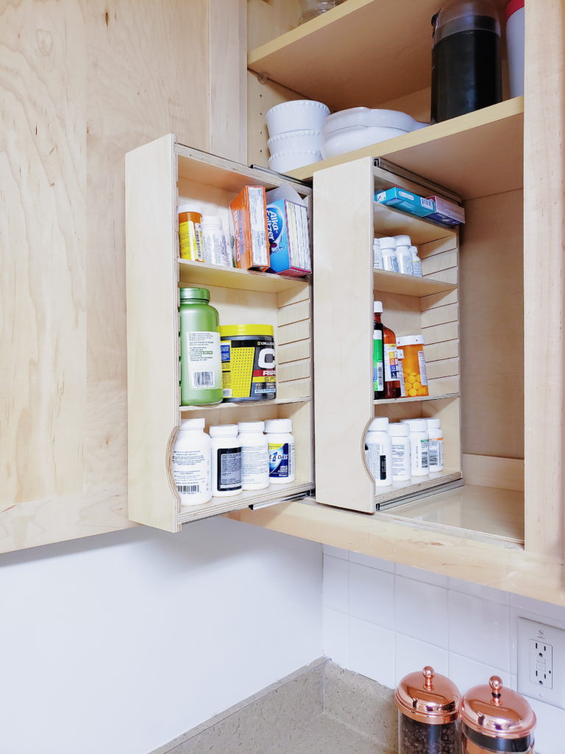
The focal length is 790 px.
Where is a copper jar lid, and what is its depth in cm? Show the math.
Pixel: (497, 711)
Endpoints: (463, 698), (535, 725)
Apparent size = √((535 - 463)² + (725 - 698)²) = 77 px
Actual size ≈ 9.8 cm
Depth = focal length · actual size / apparent size = 790 · 9.8 / 77 = 100.5 cm
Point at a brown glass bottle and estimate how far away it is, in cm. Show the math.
Pixel: (388, 357)
Endpoints: (379, 301), (393, 397)
Apparent size = √((393 - 379)² + (397 - 301)²) = 97 px
Actual size ≈ 13.5 cm
Depth = focal length · actual size / apparent size = 790 · 13.5 / 97 = 109.9 cm
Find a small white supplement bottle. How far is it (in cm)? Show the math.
Pixel: (192, 463)
Endpoints: (190, 419), (193, 504)
Apparent size = √((193 - 190)² + (504 - 419)²) = 85 px
Actual size ≈ 10.1 cm
Depth = focal length · actual size / apparent size = 790 · 10.1 / 85 = 93.9 cm
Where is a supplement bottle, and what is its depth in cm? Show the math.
Pixel: (199, 348)
Endpoints: (195, 288), (202, 404)
Apparent size = √((202 - 195)² + (404 - 288)²) = 116 px
Actual size ≈ 13.9 cm
Depth = focal length · actual size / apparent size = 790 · 13.9 / 116 = 94.7 cm
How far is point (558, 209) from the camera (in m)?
0.83
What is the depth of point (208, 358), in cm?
94.7
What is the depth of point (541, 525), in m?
0.85
